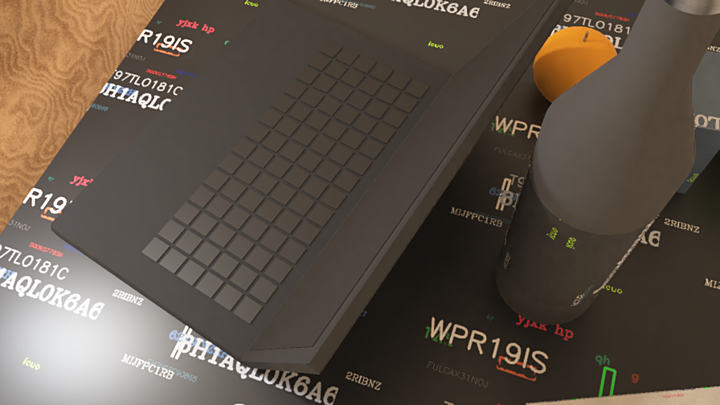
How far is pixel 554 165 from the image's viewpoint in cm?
31.4

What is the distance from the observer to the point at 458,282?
48.4 centimetres

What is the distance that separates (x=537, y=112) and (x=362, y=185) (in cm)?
17.6

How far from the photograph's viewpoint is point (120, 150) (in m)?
0.56

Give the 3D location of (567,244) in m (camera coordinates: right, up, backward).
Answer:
(0.118, -0.024, -0.353)

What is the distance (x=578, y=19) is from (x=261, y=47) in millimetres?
310

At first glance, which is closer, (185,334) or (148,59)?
(185,334)

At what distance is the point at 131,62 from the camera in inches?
24.30

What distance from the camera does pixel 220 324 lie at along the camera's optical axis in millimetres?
466

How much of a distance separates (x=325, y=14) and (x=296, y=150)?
17.6cm

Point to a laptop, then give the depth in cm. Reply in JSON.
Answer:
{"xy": [292, 178], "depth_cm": 52.4}

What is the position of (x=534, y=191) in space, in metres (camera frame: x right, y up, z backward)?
(0.098, 0.006, -0.349)

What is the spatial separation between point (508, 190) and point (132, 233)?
0.31m

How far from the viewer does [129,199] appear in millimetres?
524

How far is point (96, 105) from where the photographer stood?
0.59 m

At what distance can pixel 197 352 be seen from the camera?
1.538 feet

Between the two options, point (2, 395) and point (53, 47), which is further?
point (53, 47)

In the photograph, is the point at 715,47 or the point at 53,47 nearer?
the point at 715,47
